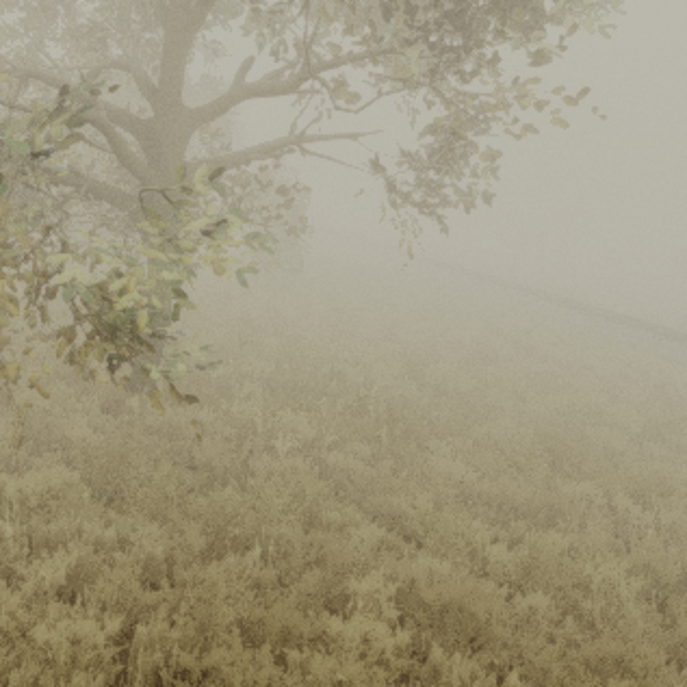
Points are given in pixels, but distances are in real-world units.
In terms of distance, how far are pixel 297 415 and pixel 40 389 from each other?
14.0 ft

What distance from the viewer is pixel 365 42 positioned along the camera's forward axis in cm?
739

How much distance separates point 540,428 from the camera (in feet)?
37.5

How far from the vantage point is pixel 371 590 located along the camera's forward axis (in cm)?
603

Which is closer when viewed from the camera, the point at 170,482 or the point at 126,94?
the point at 170,482

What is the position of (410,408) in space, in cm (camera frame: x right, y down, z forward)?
(108, 109, 1194)

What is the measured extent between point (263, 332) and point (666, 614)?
953 centimetres

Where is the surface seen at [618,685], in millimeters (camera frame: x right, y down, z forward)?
(1960, 2472, 5270)

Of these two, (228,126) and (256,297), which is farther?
(228,126)

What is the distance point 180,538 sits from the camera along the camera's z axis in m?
6.12

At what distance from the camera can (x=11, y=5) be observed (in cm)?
1033

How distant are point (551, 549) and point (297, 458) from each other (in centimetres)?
293

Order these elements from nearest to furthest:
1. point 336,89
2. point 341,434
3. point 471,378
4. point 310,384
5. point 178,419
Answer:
1. point 336,89
2. point 178,419
3. point 341,434
4. point 310,384
5. point 471,378

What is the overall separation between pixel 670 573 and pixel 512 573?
1844 mm

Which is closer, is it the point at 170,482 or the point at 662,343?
the point at 170,482

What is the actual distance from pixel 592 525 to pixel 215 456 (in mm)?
4520

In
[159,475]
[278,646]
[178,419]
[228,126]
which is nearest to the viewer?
[278,646]

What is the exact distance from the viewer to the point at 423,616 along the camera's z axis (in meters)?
5.91

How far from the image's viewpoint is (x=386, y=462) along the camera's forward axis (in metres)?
8.33

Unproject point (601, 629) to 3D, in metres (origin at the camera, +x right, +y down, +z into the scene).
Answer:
(2.24, 2.52, 6.42)

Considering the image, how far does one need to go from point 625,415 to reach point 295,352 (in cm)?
633
